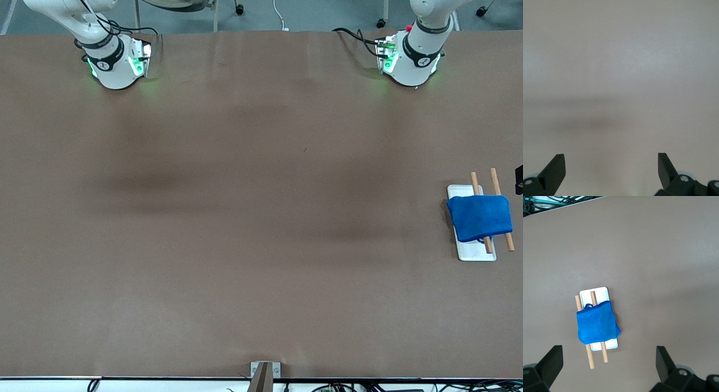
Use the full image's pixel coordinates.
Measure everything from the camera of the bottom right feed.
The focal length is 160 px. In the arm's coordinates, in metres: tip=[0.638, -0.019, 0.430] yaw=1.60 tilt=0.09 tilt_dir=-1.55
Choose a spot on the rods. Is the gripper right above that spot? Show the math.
Rods: pixel (590, 359)
Where the gripper would land: (627, 302)
Error right in the picture ≈ -0.113 m
Error up in the picture ≈ -0.166 m
Picture right, in the arm's axes = (cos(yaw), sin(yaw)) = (cos(1.60), sin(1.60)) = (-0.029, 1.000)
Picture up, in the arm's axes = (-sin(yaw), cos(yaw)) = (-1.000, -0.029)
Move = error right · picture right + error up · picture up = -0.113 · (-0.029, 1.000) + (-0.166) · (-1.000, -0.029) = (0.169, -0.108) m
New position = tip + move = (0.638, -0.019) + (0.169, -0.108) = (0.807, -0.127) m
Distance to move = √(0.169² + (-0.108)²) = 0.201 m
Lined up (within 0.02 m)? 0.201 ≥ 0.02, so no
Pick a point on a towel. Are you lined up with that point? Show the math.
Towel: pixel (596, 326)
Where the gripper would land: (627, 302)
Error right in the picture ≈ -0.088 m
Error up in the picture ≈ -0.058 m
Picture right, in the arm's axes = (cos(yaw), sin(yaw)) = (cos(1.60), sin(1.60)) = (-0.029, 1.000)
Picture up, in the arm's axes = (-sin(yaw), cos(yaw)) = (-1.000, -0.029)
Move = error right · picture right + error up · picture up = -0.088 · (-0.029, 1.000) + (-0.058) · (-1.000, -0.029) = (0.061, -0.086) m
New position = tip + move = (0.638, -0.019) + (0.061, -0.086) = (0.699, -0.105) m
Distance to move = √(0.061² + (-0.086)²) = 0.105 m
Lined up (within 0.02 m)? 0.105 ≥ 0.02, so no
